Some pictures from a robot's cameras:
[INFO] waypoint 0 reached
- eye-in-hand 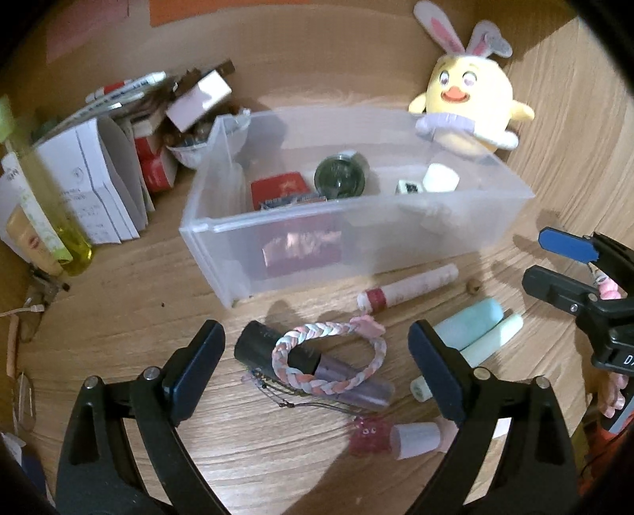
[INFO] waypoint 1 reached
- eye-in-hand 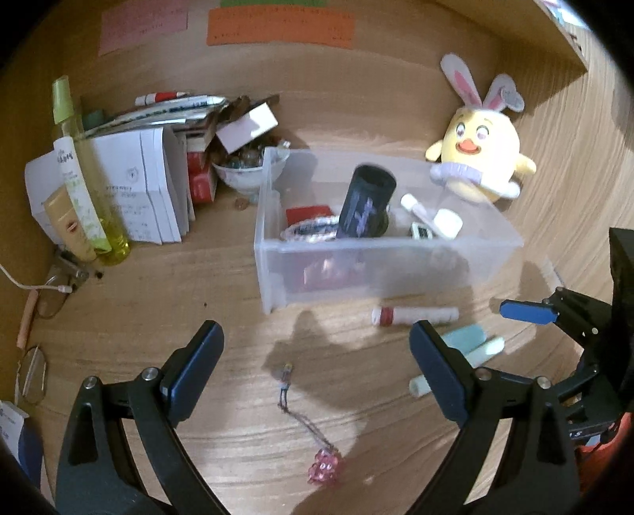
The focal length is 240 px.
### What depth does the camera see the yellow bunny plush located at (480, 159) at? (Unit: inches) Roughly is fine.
~12in

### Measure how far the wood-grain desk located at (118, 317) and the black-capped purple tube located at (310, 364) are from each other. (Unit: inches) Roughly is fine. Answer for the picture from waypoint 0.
~6in

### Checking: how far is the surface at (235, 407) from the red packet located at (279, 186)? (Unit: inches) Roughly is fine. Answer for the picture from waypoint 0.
~8in

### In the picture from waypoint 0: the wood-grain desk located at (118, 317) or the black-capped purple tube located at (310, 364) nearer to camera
the black-capped purple tube

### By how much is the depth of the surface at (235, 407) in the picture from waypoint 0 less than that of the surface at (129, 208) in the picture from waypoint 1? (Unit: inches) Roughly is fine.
3in

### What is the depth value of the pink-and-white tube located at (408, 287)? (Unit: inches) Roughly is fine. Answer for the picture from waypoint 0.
~6in

